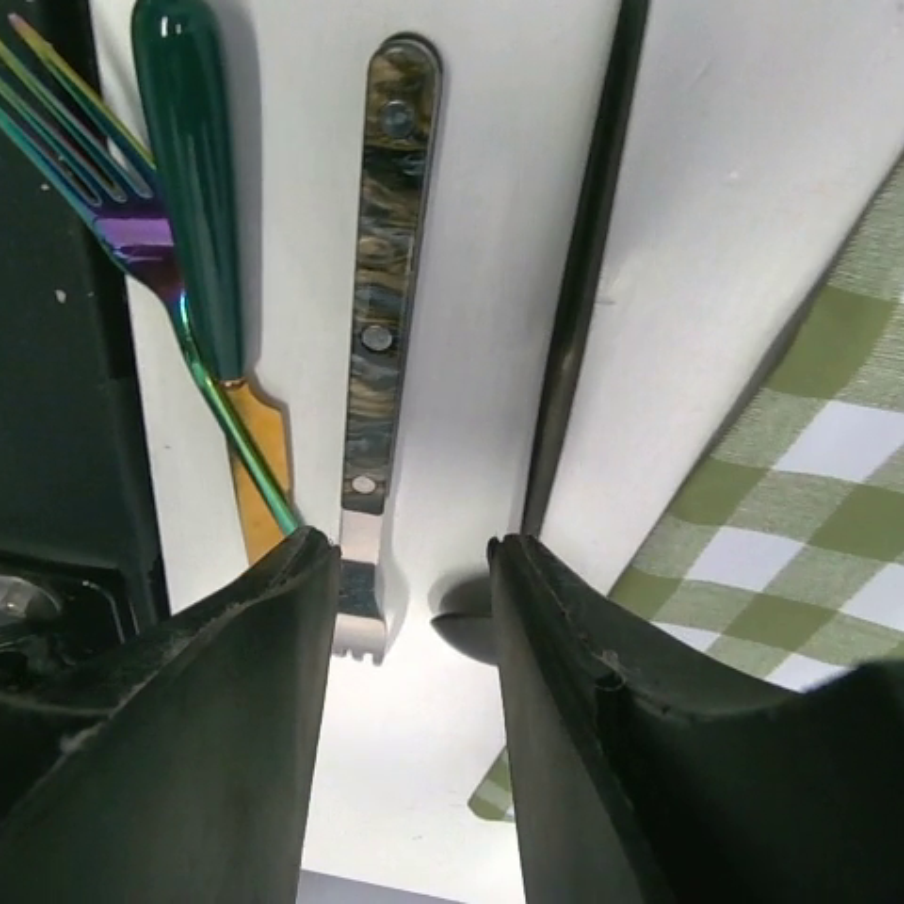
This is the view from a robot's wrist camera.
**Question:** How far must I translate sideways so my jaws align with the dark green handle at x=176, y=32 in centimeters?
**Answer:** 3.7cm left.

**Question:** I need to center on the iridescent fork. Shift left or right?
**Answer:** Left.

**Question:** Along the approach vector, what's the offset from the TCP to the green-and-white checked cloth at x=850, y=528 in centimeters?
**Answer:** Around 2.4cm.

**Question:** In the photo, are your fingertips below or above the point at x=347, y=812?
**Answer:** Above.

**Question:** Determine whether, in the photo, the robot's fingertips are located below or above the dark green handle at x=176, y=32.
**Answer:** Below.

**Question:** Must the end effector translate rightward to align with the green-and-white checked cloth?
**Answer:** Yes.

